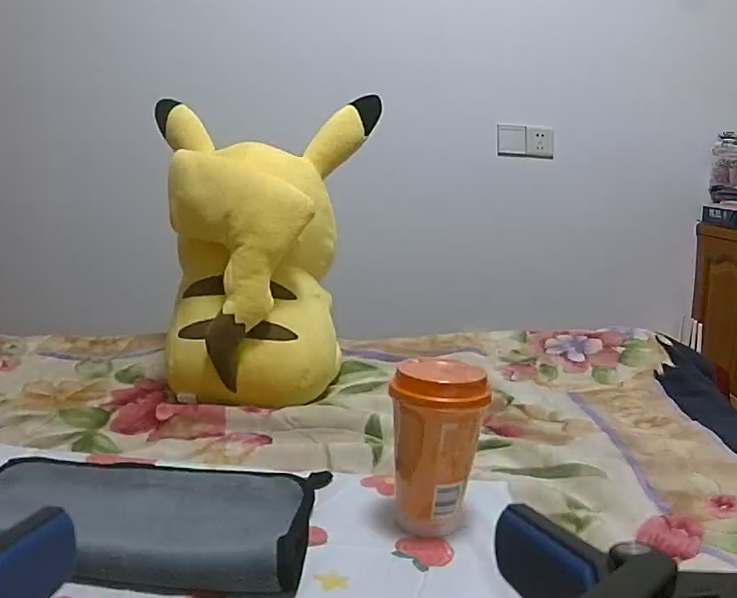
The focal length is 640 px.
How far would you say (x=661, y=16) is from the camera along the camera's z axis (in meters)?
1.70

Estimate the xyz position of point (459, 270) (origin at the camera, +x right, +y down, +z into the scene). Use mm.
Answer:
(264, -85, 1833)

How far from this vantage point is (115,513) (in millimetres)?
465

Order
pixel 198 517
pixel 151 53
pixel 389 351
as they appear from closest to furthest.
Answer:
pixel 198 517 → pixel 389 351 → pixel 151 53

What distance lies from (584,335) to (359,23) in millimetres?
1113

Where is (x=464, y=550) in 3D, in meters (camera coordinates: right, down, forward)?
(0.079, 0.194, 0.470)

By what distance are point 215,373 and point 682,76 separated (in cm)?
170.5

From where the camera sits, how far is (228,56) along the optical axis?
1709mm

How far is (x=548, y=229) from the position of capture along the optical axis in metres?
1.82

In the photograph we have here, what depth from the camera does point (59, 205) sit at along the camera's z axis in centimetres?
176.1

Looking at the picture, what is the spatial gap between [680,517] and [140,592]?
497mm

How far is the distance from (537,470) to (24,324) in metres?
1.73

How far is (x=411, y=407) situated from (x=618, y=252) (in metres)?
1.56

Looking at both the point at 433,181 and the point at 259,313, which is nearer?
the point at 259,313

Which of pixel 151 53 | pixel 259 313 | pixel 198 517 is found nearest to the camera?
pixel 198 517

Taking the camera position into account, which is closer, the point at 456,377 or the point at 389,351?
the point at 456,377

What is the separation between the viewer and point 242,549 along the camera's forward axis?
40.8 cm

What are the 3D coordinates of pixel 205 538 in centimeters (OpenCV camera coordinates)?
(-11.8, 17.6, 43.7)

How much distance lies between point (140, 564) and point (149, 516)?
8.2cm

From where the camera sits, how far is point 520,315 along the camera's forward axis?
1861 mm

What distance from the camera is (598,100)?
1751mm

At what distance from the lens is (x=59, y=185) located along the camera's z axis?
1.75 metres

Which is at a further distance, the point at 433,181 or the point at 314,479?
the point at 433,181
